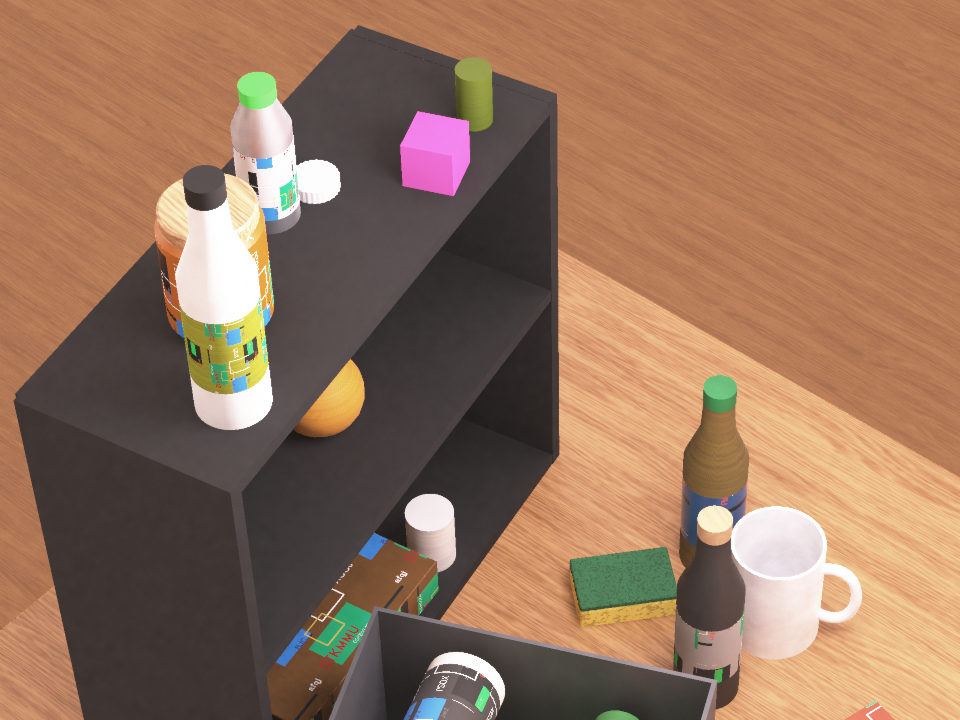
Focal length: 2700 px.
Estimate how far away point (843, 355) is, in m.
3.778
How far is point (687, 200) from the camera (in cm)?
400.6
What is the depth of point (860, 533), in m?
2.572
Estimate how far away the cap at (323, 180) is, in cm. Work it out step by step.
Physical span ≈ 3.5 cm
Edge pixels: (298, 183), (339, 179)
Apparent span = sqrt((339 - 298)^2 + (183 - 179)^2) = 41 px
Depth = focal length * physical span / apparent span = 2700 * 3.5 / 41 = 230.5 cm
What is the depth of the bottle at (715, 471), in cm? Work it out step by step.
Physical span ≈ 5.8 cm
Edge pixels: (683, 470), (747, 473)
Apparent span = sqrt((747 - 683)^2 + (473 - 470)^2) = 64 px
Depth = focal length * physical span / apparent span = 2700 * 5.8 / 64 = 244.7 cm
